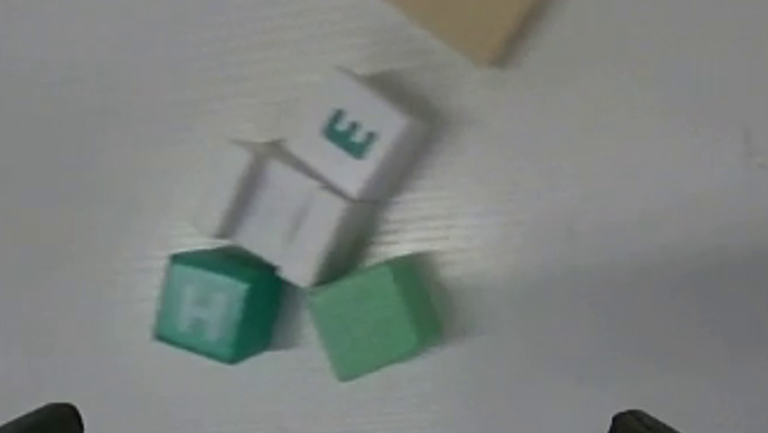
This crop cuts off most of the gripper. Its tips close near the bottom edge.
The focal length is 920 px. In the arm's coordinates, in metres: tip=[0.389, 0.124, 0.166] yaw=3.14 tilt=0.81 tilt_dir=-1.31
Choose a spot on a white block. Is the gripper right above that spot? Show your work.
White block: pixel (359, 138)
Where the gripper would land: (490, 327)
Error right in the image: about -0.034 m
Error up in the image: about 0.058 m
Image right, in the arm's axes = (cos(yaw), sin(yaw)) = (cos(3.14), sin(3.14)) = (-1.000, 0.002)
Image up, in the arm's axes = (-sin(yaw), cos(yaw)) = (-0.002, -1.000)
Move = error right * image right + error up * image up = -0.034 * (-1.000, 0.002) + 0.058 * (-0.002, -1.000) = (0.034, -0.058) m
Target = tip + move = (0.389, 0.124) + (0.034, -0.058) = (0.423, 0.066) m
Length of the move = sqrt(0.034^2 + (-0.058)^2) = 0.067 m
Lined up (within 0.02 m)? 0.067 >= 0.02, so no
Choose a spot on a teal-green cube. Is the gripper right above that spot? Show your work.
Teal-green cube: pixel (219, 294)
Where the gripper would land: (490, 327)
Error right in the image: about -0.079 m
Error up in the image: about 0.012 m
Image right, in the arm's axes = (cos(yaw), sin(yaw)) = (cos(3.14), sin(3.14)) = (-1.000, 0.002)
Image up, in the arm's axes = (-sin(yaw), cos(yaw)) = (-0.002, -1.000)
Move = error right * image right + error up * image up = -0.079 * (-1.000, 0.002) + 0.012 * (-0.002, -1.000) = (0.079, -0.012) m
Target = tip + move = (0.389, 0.124) + (0.079, -0.012) = (0.468, 0.112) m
Length of the move = sqrt(0.079^2 + (-0.012)^2) = 0.080 m
Lined up (within 0.02 m)? 0.080 >= 0.02, so no
